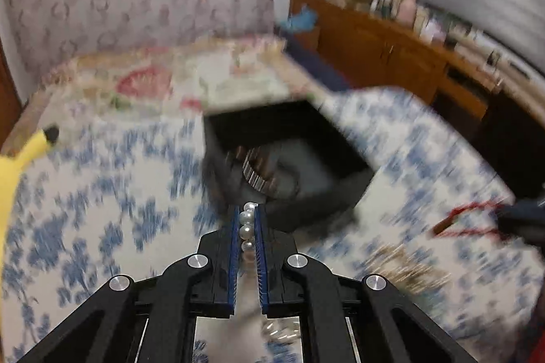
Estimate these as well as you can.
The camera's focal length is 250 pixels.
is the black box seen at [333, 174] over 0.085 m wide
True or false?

true

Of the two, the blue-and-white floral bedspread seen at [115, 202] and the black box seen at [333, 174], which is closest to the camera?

the blue-and-white floral bedspread

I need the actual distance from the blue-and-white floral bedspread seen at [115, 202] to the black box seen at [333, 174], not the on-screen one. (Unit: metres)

0.233 m

